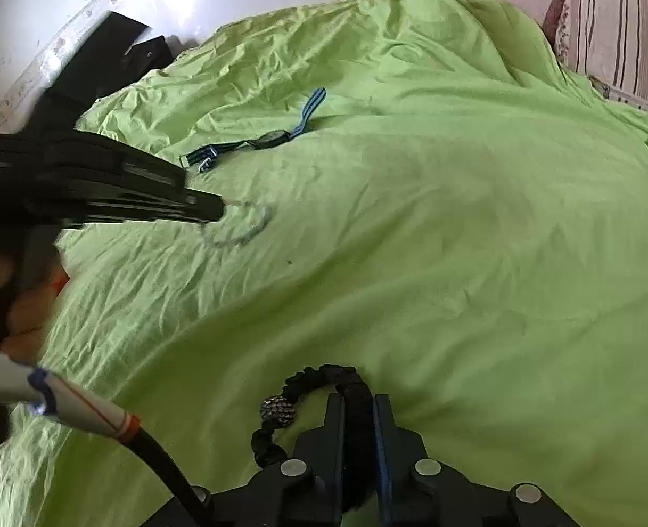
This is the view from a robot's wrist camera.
how far away is the surface at x=278, y=363 from the surface at x=322, y=386 Answer: 0.024 m
How far is the surface at x=160, y=192 from me, looking through this camera? Answer: 0.127 m
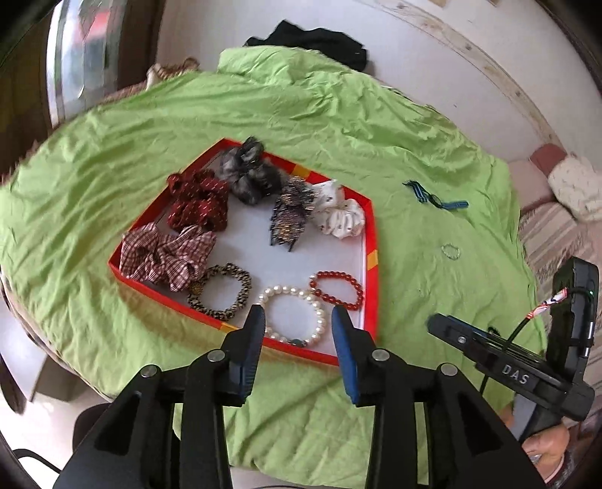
how far away is the surface at x=198, y=183 from the surface at x=328, y=253 Answer: 0.179 m
How far is the surface at x=198, y=183 from me, looking through this camera? Answer: 0.244 m
